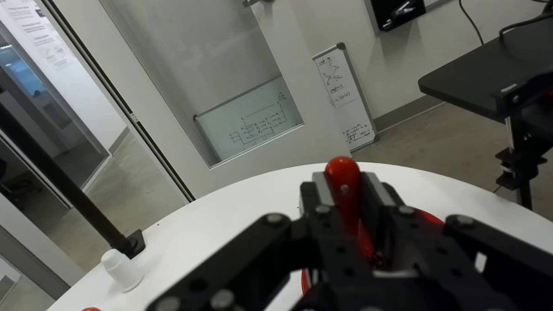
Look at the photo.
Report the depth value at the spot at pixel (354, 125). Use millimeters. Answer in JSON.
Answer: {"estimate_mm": 2009}
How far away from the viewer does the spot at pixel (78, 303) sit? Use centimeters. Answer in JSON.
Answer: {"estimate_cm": 64.8}
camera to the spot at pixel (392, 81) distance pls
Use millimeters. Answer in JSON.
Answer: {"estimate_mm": 1975}
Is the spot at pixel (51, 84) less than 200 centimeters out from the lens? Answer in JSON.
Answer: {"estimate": false}
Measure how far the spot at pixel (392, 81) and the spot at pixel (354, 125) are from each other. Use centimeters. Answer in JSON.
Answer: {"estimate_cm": 33.3}
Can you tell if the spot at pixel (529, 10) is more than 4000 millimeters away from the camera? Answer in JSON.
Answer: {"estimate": false}
